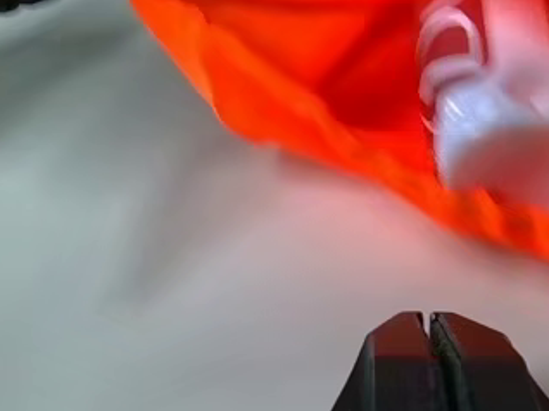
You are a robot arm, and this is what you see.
Question: I wonder if the white tube seen at (x=510, y=107) is further away from the camera than the point at (x=54, y=185).
Answer: Nope

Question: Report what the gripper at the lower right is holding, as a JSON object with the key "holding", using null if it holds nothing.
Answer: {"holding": null}

Question: Does the point at (x=373, y=156) lie beyond 20 cm of the camera?
Answer: Nope

Question: Estimate how far from the lens the point at (x=230, y=104) is. Report lengths in centimetres.
Answer: 14.7

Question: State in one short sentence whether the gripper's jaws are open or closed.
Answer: The gripper's jaws are closed, or very nearly so.

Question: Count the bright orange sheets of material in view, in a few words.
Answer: One orange sheet

